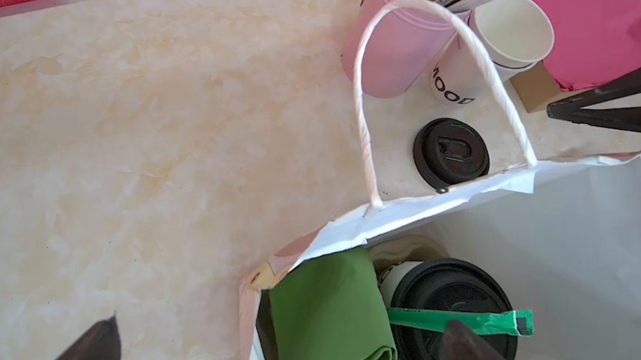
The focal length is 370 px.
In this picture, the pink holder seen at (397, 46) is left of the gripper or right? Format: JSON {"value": "right"}
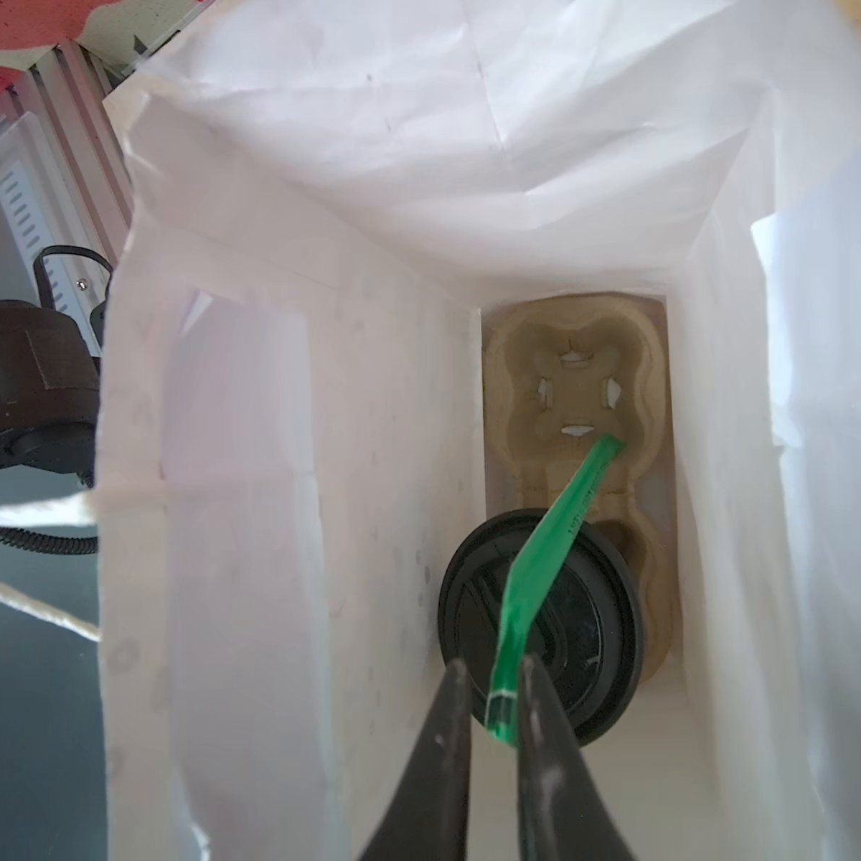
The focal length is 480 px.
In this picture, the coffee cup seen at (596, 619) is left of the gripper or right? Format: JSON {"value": "right"}
